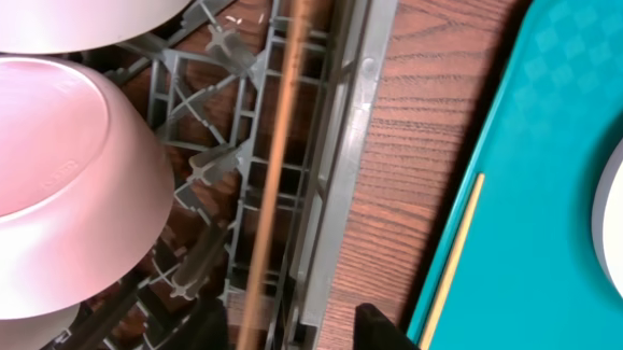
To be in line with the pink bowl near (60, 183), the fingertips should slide 82 millimetres left.
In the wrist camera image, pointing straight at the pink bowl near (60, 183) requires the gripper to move up.
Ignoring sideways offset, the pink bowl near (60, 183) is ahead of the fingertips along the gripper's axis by 41 millimetres.
